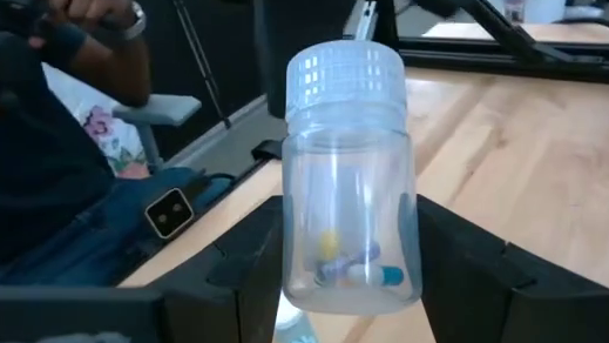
Does the bottle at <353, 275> exceed the width that fits between gripper fingers opened to 2 cm? Reply YES or NO.
YES.
What is the camera-frame offset (left/right, up/down, forward/back) of the white cap at <345, 71> relative to the bottle at <353, 275>? Give it in cm. Count right and down and forward as positive.
[0.0, -4.7, 1.4]
